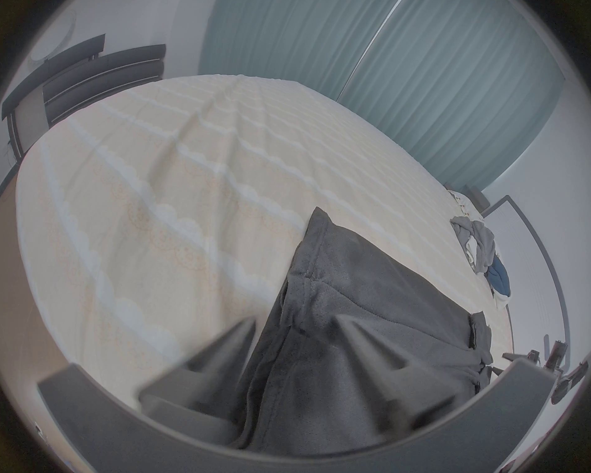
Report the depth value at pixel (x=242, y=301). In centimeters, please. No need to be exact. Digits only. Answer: 11
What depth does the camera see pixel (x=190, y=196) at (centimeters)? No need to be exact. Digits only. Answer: 13
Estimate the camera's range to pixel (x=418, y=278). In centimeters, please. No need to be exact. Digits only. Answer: 19
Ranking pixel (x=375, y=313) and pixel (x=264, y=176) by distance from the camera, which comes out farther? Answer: pixel (x=264, y=176)
